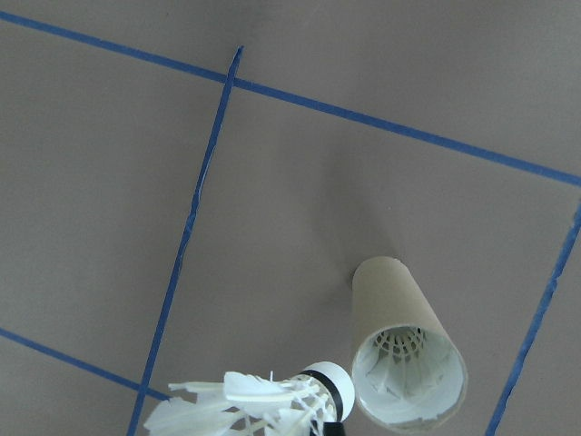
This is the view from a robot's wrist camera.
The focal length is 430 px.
camera to the spot at pixel [214, 350] distance pls
[A] 20.3 inches
[B] 7.2 inches
[C] 12.1 inches
[D] 34.0 inches
Answer: A
camera to the spot at pixel [260, 125] distance pls
[A] 30.0 inches
[B] 19.0 inches
[C] 47.3 inches
[D] 74.7 inches
Answer: B
camera to the spot at pixel [287, 18] distance pls
[A] 4.2 inches
[B] 2.0 inches
[C] 18.4 inches
[D] 8.8 inches
Answer: C
camera to the spot at pixel [233, 295] distance pls
[A] 19.9 inches
[B] 8.0 inches
[C] 12.6 inches
Answer: A
